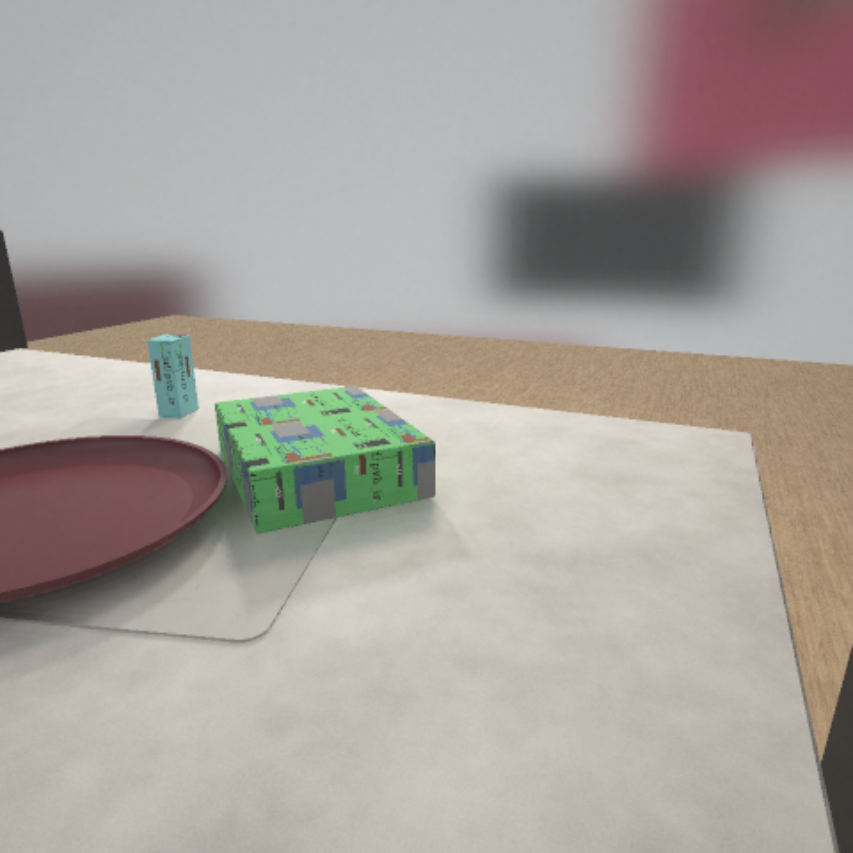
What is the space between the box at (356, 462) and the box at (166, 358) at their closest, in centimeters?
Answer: 10.7 cm.
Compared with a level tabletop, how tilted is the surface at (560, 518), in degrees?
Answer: 0°.
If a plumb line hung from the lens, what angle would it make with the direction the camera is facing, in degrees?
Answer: 71°.
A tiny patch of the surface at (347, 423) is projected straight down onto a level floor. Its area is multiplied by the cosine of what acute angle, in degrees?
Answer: 0°.
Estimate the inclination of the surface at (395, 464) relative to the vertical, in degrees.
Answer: 0°.
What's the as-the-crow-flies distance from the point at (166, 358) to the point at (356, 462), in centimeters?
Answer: 27.5 cm.
